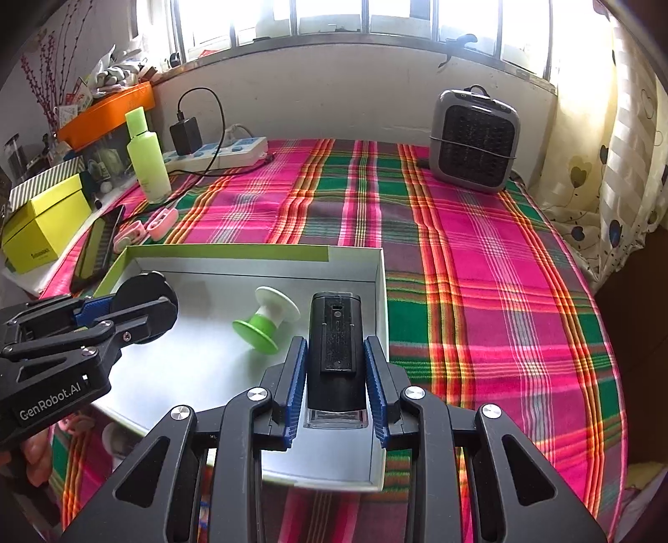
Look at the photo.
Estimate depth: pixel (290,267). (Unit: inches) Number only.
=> 7.5
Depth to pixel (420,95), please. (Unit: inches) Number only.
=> 15.3
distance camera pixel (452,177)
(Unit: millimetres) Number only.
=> 295
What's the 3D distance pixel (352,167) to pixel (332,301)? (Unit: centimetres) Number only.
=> 27.4
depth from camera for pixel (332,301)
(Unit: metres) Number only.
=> 0.124
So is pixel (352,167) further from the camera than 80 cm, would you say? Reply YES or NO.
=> NO.
